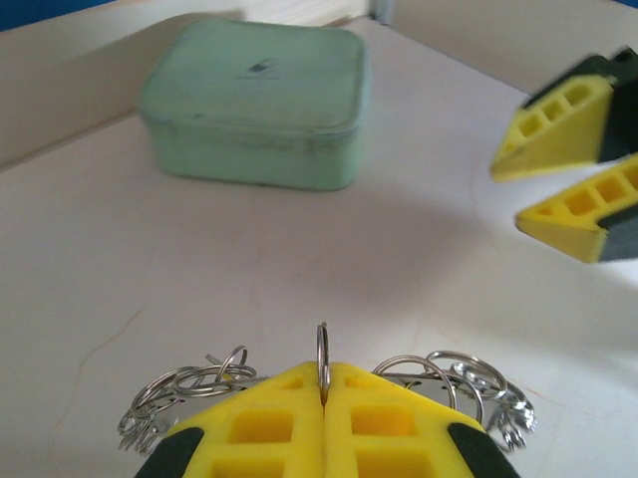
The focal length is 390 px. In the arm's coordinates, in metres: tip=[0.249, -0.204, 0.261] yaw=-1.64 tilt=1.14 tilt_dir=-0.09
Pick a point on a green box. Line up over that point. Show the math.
Green box: at (255, 104)
Spot straight below the gripper: below the image
Offset right in the image ≈ -0.067 m
Offset up in the image ≈ 0.355 m
Image right, in the arm's axes = (cos(yaw), sin(yaw)) = (cos(-1.64), sin(-1.64)) = (-0.069, -0.998)
Image up, in the arm's axes = (-sin(yaw), cos(yaw)) = (0.998, -0.069)
Move = offset right · image right + offset up · image up = -0.067 · (-0.069, -0.998) + 0.355 · (0.998, -0.069) = (0.359, 0.042) m
New position = tip + move = (0.249, -0.204) + (0.359, 0.042) = (0.608, -0.162) m
Length of the move = √(0.359² + 0.042²) = 0.361 m
Lined up before moving (within 0.02 m)? 0.361 ≥ 0.02, so no
